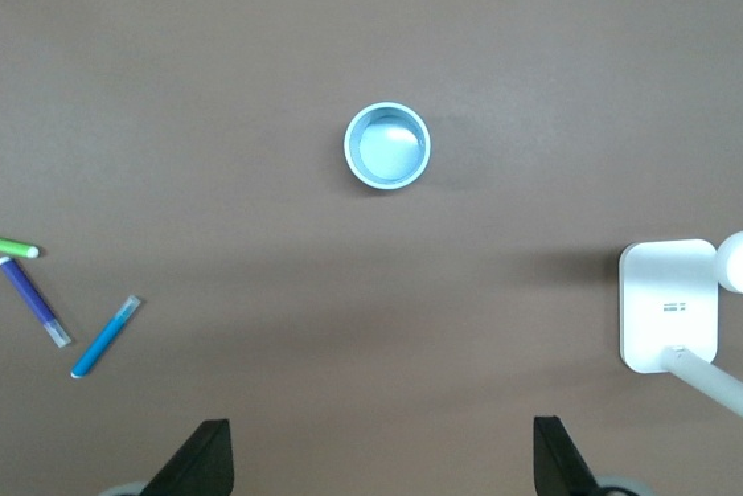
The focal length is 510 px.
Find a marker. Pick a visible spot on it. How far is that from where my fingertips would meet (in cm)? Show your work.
Where the fingertips would meet: pixel (383, 426), depth ≈ 16.4 cm
Marker: pixel (15, 274), depth ≈ 64.1 cm
Ahead = object depth - fingertip depth = 64.1 - 16.4 = 47.7 cm
Right of the fingertips ≈ -49.8 cm
Down from the fingertips ≈ -1.6 cm
Total distance = sqrt(ahead^2 + right^2 + down^2) = sqrt(47.7^2 + (-49.8)^2 + (-1.6)^2) = 69.0 cm
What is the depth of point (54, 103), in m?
0.626
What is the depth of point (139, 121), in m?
0.628
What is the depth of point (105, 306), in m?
0.656
